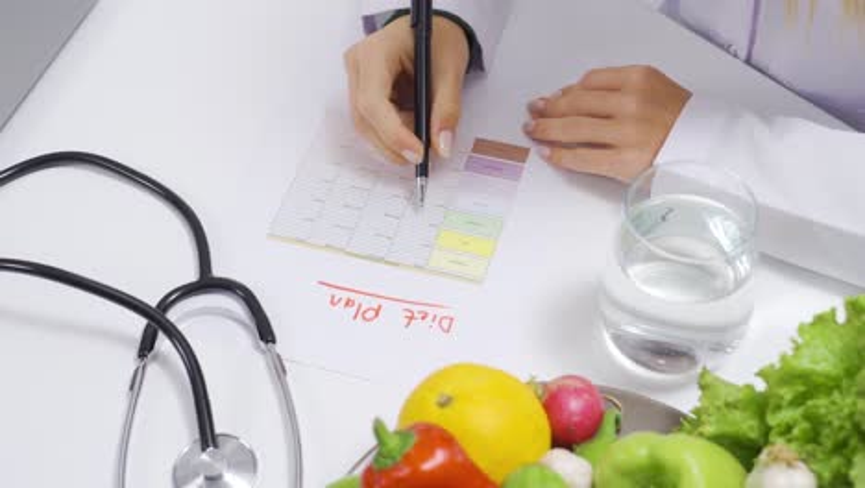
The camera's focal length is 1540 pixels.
From the camera, how far is the yellow lemon, in cm? Round it.
Answer: 79
From the camera, how far is the glass of water at <681, 270>, in cm? Round it.
Answer: 87
From the camera, how far is the radish, in cm? Round it.
Answer: 81
From the camera, how far is the point at <98, 54>, in cm? Round it.
Answer: 109
